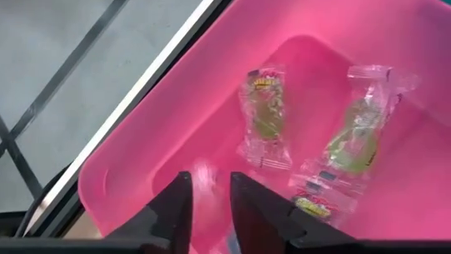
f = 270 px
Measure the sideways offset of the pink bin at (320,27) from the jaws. 0.078 m to the right
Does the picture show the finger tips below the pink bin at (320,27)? yes
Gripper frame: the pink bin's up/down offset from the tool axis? 0.062 m up
